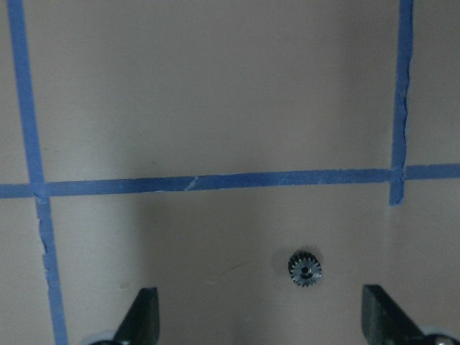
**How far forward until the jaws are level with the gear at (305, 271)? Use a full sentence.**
The remaining forward travel before the fingers are even with the gear at (305, 271) is 0.074 metres.

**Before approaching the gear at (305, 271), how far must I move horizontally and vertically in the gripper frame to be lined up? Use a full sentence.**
The sideways and vertical offset from the gripper's axis to the gear at (305, 271) is 0.039 metres to the right and 0.020 metres down.

